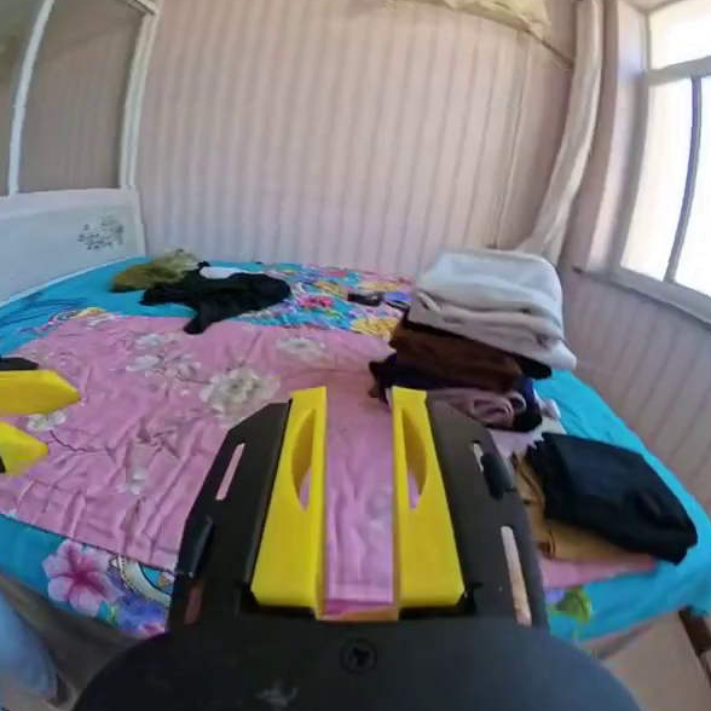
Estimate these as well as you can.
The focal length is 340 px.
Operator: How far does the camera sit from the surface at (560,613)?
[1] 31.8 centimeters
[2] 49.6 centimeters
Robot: [1]
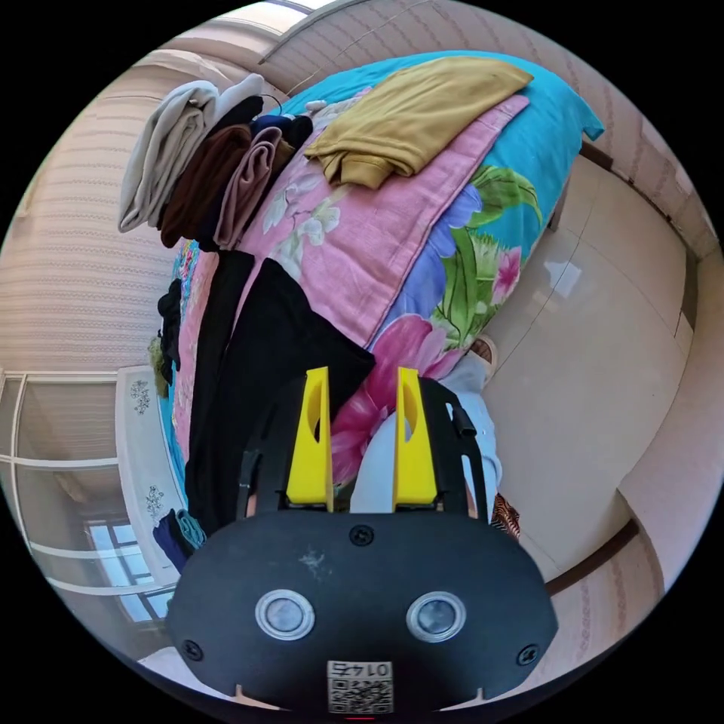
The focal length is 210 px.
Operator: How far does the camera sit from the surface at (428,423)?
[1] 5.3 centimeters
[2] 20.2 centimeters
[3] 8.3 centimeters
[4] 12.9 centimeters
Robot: [3]
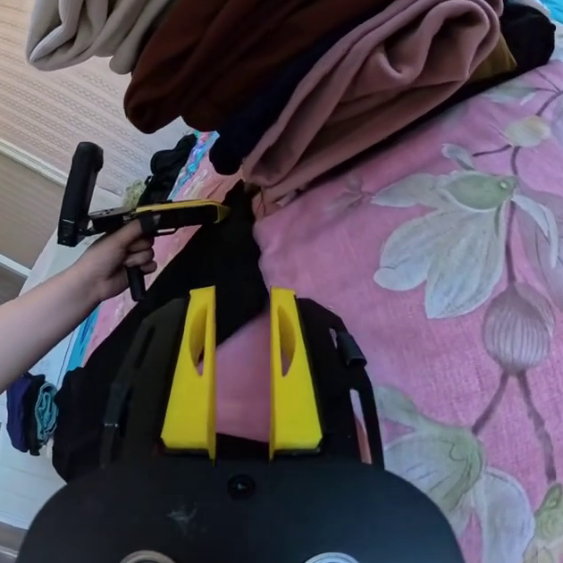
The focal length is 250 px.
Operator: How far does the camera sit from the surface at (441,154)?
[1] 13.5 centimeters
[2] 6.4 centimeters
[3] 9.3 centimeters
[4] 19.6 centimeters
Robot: [1]
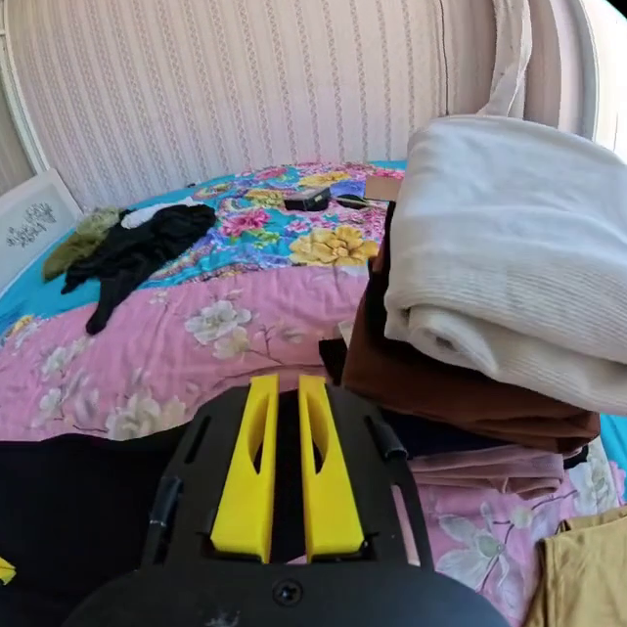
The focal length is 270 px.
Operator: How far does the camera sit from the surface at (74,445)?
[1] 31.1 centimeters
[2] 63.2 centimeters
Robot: [1]
